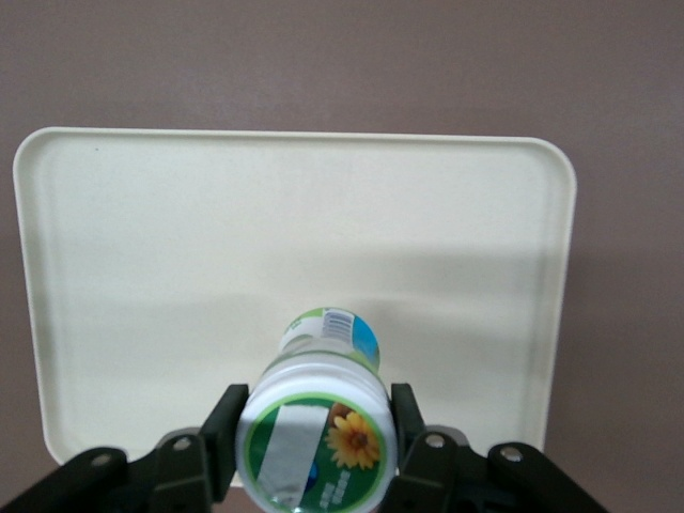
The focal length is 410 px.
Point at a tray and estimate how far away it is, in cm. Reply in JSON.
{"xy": [176, 248], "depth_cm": 30.0}
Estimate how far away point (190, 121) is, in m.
0.285
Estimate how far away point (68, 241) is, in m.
0.303
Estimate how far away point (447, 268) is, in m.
0.292
